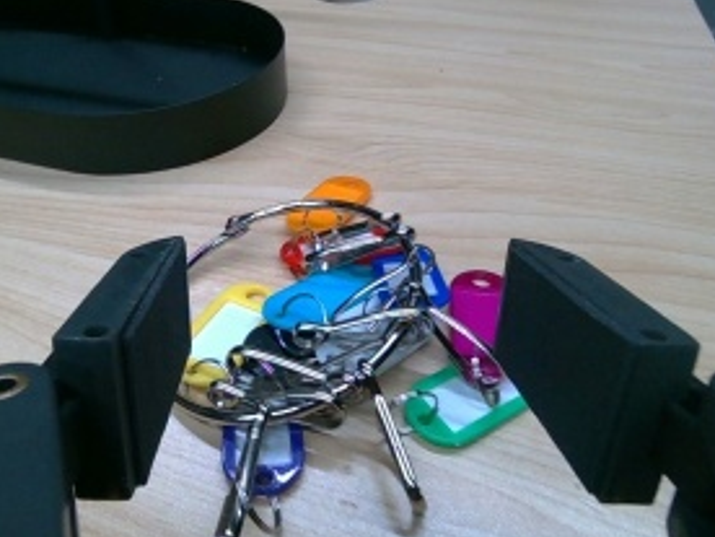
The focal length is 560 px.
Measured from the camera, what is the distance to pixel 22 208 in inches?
8.74

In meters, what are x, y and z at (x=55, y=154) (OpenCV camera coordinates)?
(-0.135, -0.051, 0.237)

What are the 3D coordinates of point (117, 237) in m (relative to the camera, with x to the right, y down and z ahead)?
(-0.094, -0.012, 0.211)

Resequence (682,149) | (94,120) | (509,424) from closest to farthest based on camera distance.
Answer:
(509,424) < (94,120) < (682,149)

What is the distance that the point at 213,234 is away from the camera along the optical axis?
0.216 m

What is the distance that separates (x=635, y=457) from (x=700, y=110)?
0.929ft

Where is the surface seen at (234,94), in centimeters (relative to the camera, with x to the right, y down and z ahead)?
(-5.5, -7.8, 24.6)

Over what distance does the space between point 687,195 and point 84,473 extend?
25.4cm

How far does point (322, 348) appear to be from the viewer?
6.36 inches

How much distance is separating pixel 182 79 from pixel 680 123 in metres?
0.262

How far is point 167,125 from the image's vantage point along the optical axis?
0.762 ft

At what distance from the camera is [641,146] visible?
0.908 ft

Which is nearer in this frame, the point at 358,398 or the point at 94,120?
the point at 358,398

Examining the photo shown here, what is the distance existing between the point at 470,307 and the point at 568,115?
158mm

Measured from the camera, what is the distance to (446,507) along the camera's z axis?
143 millimetres

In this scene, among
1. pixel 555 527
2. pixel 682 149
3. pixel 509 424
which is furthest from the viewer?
pixel 682 149

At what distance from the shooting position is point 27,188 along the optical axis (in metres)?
0.232

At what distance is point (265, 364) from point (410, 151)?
0.150m

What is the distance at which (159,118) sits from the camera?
22.9 cm

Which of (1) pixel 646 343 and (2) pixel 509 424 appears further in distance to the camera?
(2) pixel 509 424

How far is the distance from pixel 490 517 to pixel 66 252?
0.170m

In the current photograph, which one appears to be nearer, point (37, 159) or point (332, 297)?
point (332, 297)

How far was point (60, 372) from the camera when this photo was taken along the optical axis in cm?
6.8
